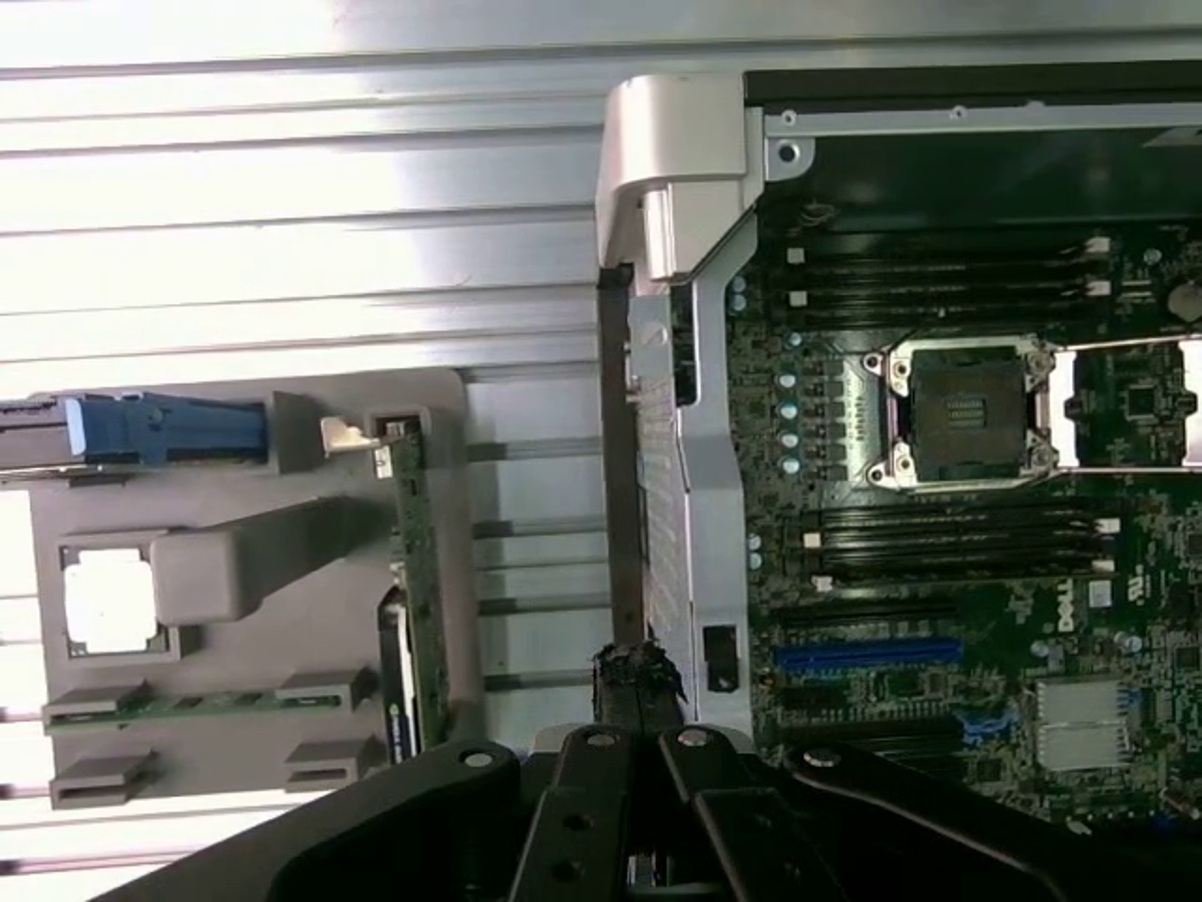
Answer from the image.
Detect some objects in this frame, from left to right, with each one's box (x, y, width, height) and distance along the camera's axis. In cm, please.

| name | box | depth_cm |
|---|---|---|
| gray component tray | [28, 370, 457, 427] | 37.1 |
| green expansion card | [381, 417, 68, 346] | 30.6 |
| open computer chassis | [597, 64, 605, 772] | 36.2 |
| green computer motherboard | [727, 218, 475, 607] | 36.6 |

